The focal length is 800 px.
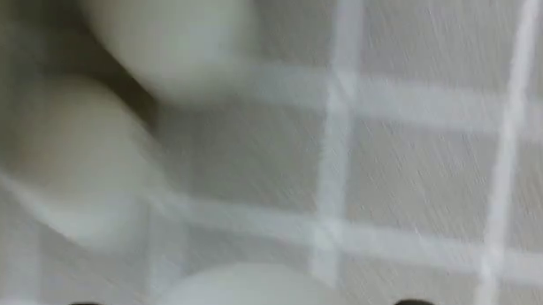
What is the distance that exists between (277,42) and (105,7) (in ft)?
0.165

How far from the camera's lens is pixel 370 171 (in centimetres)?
24.1

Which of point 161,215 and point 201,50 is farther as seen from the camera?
point 161,215

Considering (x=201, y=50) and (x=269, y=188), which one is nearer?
(x=201, y=50)

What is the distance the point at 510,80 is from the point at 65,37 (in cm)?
13.0

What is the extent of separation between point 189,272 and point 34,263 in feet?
0.167

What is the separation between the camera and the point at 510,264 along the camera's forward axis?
24.4 cm

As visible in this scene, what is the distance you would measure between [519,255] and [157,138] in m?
0.113

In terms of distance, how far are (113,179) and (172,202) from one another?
38mm

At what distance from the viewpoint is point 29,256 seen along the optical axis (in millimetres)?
255

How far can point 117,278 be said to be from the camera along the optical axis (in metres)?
0.254

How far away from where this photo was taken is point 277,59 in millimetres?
236

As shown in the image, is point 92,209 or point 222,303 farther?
point 92,209

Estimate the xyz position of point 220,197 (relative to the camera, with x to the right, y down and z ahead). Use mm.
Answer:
(-16, 14, 246)

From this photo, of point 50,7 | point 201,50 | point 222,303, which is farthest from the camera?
point 50,7

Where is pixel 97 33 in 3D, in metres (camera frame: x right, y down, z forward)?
(-0.052, -0.036, 0.237)

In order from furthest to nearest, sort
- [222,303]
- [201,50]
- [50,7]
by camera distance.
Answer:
[50,7] > [201,50] > [222,303]

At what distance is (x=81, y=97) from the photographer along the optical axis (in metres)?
0.242

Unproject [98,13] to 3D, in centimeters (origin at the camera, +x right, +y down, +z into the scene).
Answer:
(-5.1, -4.1, 23.4)

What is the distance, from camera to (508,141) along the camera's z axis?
237 mm

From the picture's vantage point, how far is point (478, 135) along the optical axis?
0.777ft

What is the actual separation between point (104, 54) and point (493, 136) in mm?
116

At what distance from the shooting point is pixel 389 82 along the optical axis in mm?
235
